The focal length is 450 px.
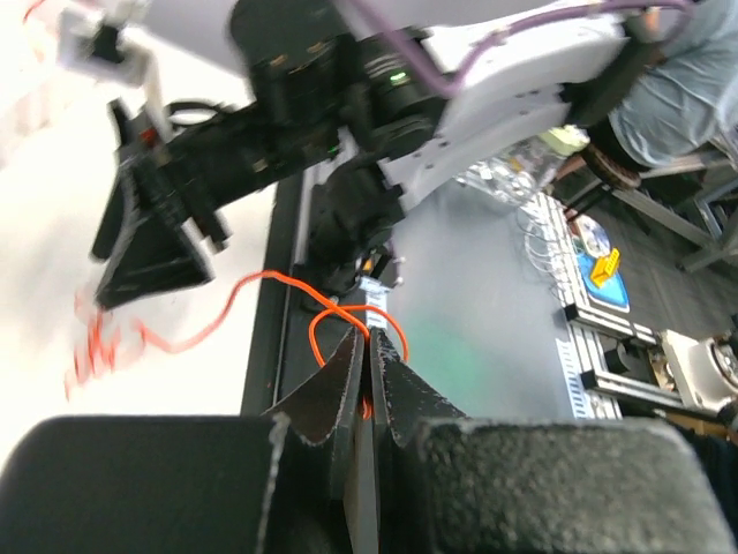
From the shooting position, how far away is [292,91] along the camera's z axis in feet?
0.859

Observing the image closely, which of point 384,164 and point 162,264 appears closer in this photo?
point 162,264

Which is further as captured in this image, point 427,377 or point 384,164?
point 427,377

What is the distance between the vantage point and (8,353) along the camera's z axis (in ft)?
1.180

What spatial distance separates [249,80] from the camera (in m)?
0.257

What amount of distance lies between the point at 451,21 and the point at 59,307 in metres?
0.610

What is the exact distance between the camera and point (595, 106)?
0.434m

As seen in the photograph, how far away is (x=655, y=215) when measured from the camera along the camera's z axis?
333.8 centimetres

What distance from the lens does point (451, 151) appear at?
0.450m

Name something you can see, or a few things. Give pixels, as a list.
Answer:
- orange cable (346, 314)

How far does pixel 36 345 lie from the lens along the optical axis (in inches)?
14.65

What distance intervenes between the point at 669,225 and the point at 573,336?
3325mm

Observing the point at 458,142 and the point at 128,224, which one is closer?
the point at 128,224

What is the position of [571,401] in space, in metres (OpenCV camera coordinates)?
(0.314, 0.184, 0.707)

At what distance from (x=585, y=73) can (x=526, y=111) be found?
5.9cm

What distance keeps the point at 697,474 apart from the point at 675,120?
193.2cm

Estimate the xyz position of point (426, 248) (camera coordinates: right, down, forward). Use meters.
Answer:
(0.083, -0.054, 0.694)

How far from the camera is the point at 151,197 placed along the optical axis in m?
0.271
